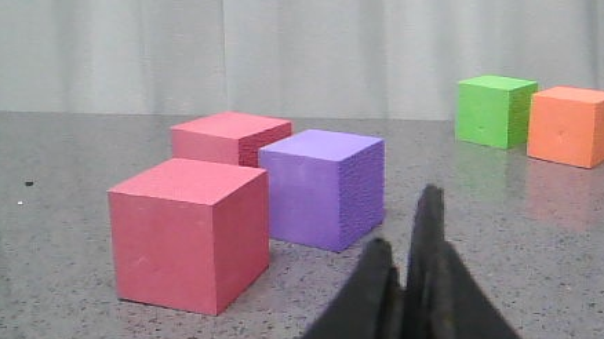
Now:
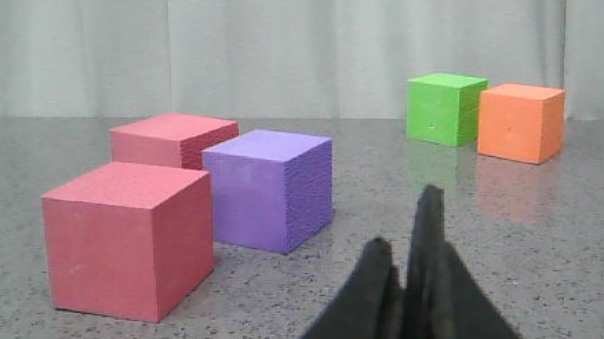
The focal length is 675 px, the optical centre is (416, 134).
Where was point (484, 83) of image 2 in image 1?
[535, 85]
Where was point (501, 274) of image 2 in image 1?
[554, 279]
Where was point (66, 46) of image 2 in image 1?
[127, 45]
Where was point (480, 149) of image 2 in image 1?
[530, 152]
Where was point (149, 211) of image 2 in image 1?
[209, 207]
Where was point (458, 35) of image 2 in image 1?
[509, 37]
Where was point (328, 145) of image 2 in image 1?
[381, 145]
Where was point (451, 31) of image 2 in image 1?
[502, 32]
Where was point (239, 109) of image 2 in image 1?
[291, 109]
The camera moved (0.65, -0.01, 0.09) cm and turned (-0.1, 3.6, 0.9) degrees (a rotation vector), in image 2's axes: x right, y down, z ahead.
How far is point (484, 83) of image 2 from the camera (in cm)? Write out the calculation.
Match in image 1: (535, 85)
Lens distortion: small
Corrected for the turn = (535, 85) rotated by (0.1, -3.6, -0.9) degrees = (491, 83)
Shift in x = 491 - 484 = 7 px, too small to triangulate
Depth: about 68.6 cm
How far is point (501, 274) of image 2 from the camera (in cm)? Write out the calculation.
Match in image 1: (554, 279)
Lens distortion: small
Corrected for the turn = (554, 279) rotated by (0.1, -3.6, -0.9) degrees = (512, 274)
Shift in x = 512 - 501 = 11 px
Pixels from centre = 512 - 416 = 96 px
Depth = (focal length * move right - pixels from centre * move ahead) / shift = (675 * 0.65 - 96 * 0.09) / 11 = (438.75 - 8.64) / 11 = 430.11 / 11 = 39.1 cm
